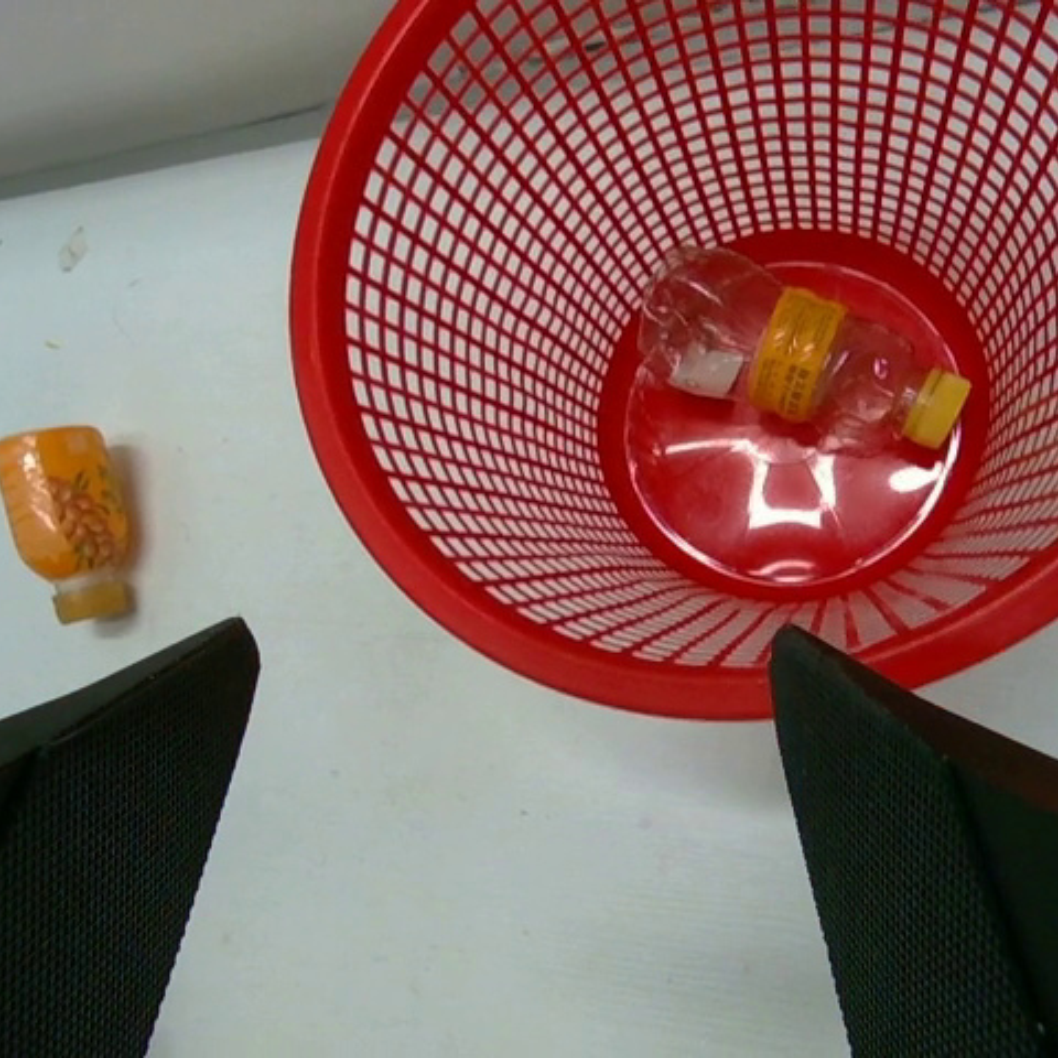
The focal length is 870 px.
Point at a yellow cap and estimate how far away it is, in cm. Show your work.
Pixel: (940, 397)
Edges: (920, 444), (952, 374)
Apparent size = sqrt((952 - 920)**2 + (444 - 374)**2) = 77 px
Physical size ~ 3.1 cm
Depth = focal length * physical size / apparent size = 870 * 3.1 / 77 = 35.0 cm
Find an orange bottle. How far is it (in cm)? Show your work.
Pixel: (58, 486)
Edges: (43, 431), (96, 618)
Apparent size = sqrt((96 - 43)**2 + (618 - 431)**2) = 194 px
Physical size ~ 11.7 cm
Depth = focal length * physical size / apparent size = 870 * 11.7 / 194 = 52.5 cm
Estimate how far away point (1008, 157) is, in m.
0.295
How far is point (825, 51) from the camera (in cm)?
32.0
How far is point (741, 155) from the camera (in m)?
0.362
